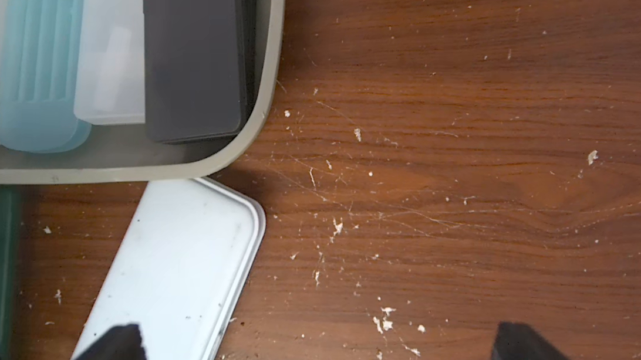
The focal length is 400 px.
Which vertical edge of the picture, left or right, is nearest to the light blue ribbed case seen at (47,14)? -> left
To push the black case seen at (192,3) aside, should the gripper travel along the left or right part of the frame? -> left
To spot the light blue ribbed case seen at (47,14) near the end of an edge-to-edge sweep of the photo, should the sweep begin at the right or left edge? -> right
